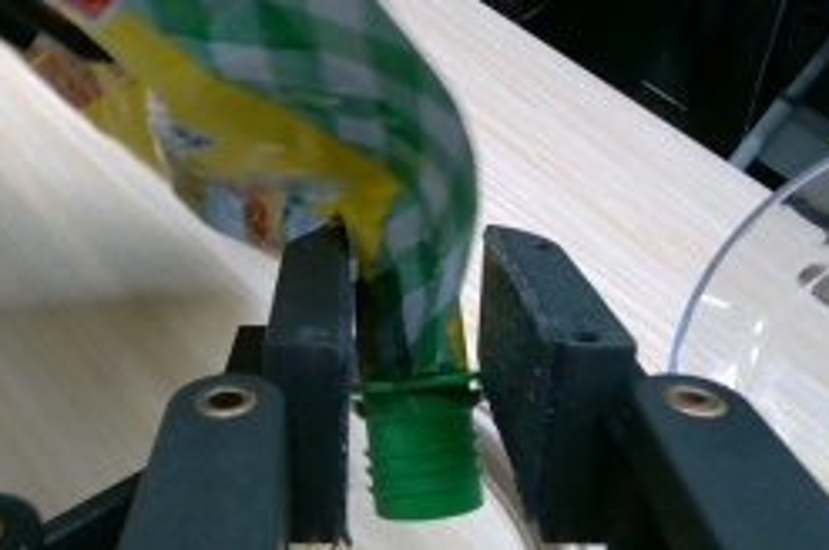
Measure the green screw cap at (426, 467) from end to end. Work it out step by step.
Real span ≈ 1.9 cm
Edge pixels: (416, 381), (433, 517)
Apparent span = √((433 − 416)² + (517 − 381)²) = 137 px
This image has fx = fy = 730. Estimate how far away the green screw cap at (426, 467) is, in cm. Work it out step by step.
Distance = focal length × real span ÷ apparent span = 730 × 1.9 ÷ 137 = 10.1 cm
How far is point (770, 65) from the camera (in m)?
1.683
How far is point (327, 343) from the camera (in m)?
0.075
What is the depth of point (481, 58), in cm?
52.4
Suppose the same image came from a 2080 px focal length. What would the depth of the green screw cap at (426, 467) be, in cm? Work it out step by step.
Distance = focal length × real span ÷ apparent span = 2080 × 1.9 ÷ 137 = 28.8 cm
